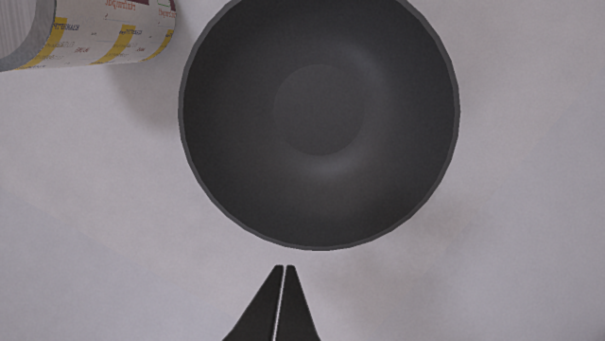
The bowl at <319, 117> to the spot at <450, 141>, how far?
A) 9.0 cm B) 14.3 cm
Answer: A
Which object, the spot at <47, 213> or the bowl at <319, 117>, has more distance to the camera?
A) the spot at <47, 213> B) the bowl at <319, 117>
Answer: A
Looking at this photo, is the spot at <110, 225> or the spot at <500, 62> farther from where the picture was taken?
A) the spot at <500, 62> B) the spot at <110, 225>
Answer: B
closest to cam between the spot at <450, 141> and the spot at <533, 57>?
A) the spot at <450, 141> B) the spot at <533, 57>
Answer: A
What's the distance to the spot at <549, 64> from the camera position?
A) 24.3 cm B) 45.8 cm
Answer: A
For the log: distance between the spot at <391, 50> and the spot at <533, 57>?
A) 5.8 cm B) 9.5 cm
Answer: B
